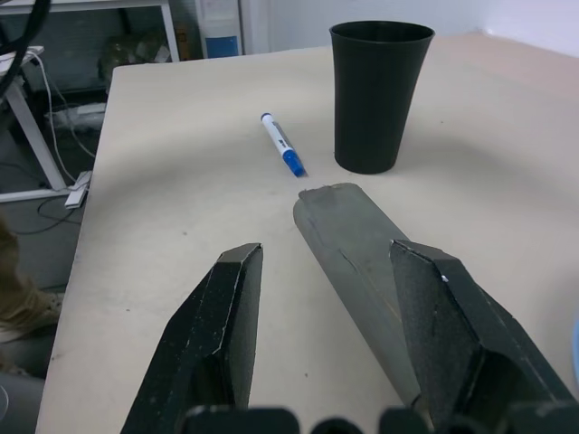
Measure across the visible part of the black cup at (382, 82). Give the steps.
Real size ≈ 13.1 cm
Endpoints: (382, 22), (382, 172)
Size in pixels = 172 - 22 = 150 px
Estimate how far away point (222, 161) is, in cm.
35.0
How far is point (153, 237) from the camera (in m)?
0.267
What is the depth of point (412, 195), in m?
0.294
